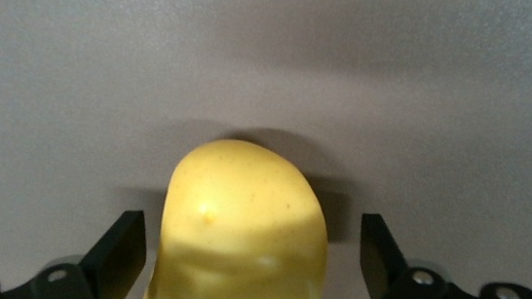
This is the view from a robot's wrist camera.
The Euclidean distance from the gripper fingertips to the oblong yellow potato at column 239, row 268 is 50 mm.
